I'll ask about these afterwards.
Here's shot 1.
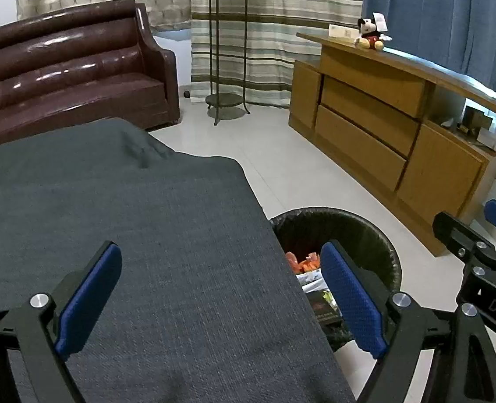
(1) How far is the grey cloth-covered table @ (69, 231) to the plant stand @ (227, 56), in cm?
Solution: 202.9cm
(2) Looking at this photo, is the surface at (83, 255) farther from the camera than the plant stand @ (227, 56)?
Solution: no
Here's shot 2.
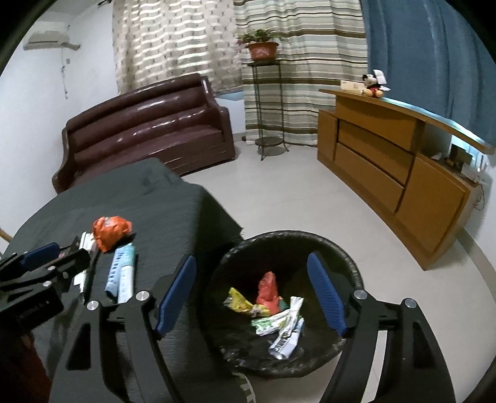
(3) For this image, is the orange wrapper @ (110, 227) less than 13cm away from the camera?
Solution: no
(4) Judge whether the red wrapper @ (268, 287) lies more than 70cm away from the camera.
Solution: no
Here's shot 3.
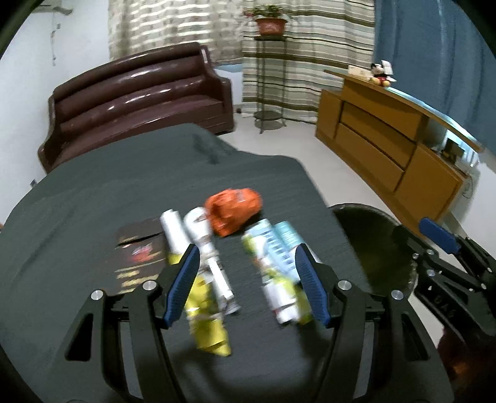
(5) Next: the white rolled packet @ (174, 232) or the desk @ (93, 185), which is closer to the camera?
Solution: the white rolled packet
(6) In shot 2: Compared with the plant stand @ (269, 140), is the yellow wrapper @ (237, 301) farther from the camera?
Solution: no
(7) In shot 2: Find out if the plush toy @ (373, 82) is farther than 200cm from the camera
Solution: no
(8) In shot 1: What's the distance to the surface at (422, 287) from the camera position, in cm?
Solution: 86.6cm
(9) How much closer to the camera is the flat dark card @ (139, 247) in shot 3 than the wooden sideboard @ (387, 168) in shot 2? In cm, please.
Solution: 66.3cm
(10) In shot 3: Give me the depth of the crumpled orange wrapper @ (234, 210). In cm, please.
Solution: 18.6cm
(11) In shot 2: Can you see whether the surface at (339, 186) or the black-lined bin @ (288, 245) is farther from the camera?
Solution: the surface at (339, 186)
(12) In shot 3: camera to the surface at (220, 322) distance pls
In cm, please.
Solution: 12.8cm
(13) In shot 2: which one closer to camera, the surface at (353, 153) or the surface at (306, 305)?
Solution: the surface at (306, 305)
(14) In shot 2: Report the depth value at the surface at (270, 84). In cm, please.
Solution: 165.5cm
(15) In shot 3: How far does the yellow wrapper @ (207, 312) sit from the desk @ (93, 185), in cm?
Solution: 30.8cm
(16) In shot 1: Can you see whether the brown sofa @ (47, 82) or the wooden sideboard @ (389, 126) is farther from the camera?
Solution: the brown sofa
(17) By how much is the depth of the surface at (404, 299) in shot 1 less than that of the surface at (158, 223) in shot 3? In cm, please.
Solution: 10.8cm
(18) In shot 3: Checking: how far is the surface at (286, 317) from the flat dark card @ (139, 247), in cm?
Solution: 14.7cm
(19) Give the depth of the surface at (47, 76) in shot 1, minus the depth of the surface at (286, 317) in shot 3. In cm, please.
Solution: 127.2cm
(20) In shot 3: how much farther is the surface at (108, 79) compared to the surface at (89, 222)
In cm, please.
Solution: 105.7cm
